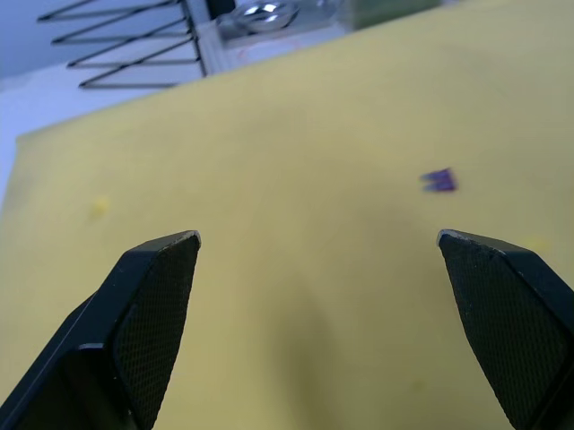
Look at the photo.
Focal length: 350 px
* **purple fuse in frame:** yes
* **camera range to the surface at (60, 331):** 2 inches
